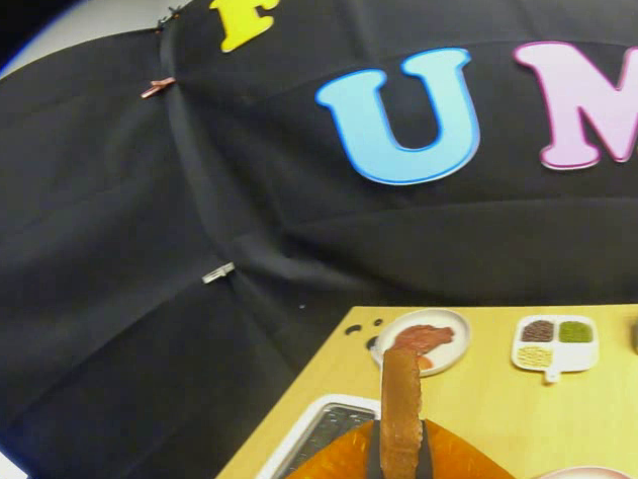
(1) is the camera less than 65 centimeters away from the divided white dish at 554,343
Solution: yes
(2) From where this photo was taken, how far away is the metal tray at 314,429 in cm? A rough figure will do. Just the number.
Solution: 31
(3) How far off is the spot at pixel 448,151 from whoever took this picture in cm? A rough figure will do. Just the number.
Solution: 60
(4) Depth reading at the spot at pixel 208,211 in cm? A rough figure will do. Just the number.
Solution: 97
(5) Give the depth of the spot at pixel 381,346 relative to the camera. Use cm. A rough figure will do. Just the number.
Solution: 63
(6) Is the spot at pixel 171,361 farther from the camera than the spot at pixel 568,293, or is it the other way around?
Solution: spot at pixel 171,361
(7) If I'm looking through this camera, how far away is the spot at pixel 143,384 in cm? A rough figure will do. Just the number.
Solution: 72
